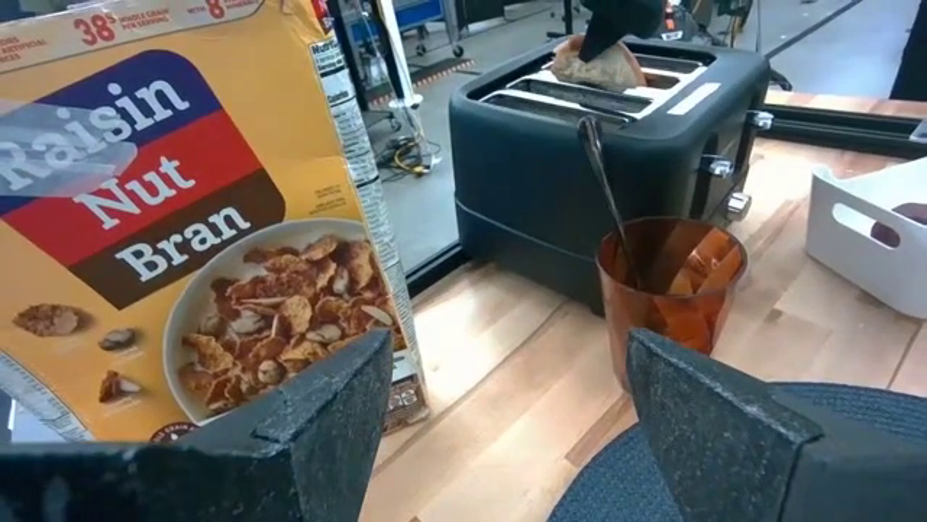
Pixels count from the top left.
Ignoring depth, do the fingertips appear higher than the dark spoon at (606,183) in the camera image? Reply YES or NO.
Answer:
NO.
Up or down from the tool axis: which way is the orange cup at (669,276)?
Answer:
To aim directly at the orange cup at (669,276), the end effector must shift, in its own frame, down.
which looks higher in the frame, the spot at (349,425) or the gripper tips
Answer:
In the frame, the gripper tips appear higher than the spot at (349,425).
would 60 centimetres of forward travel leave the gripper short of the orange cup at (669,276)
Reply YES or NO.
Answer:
NO
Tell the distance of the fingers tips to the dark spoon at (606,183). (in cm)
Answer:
The fingertips are 24.4 centimetres from the dark spoon at (606,183).
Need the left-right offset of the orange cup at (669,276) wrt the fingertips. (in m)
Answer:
Maybe 0.140 metres to the right.
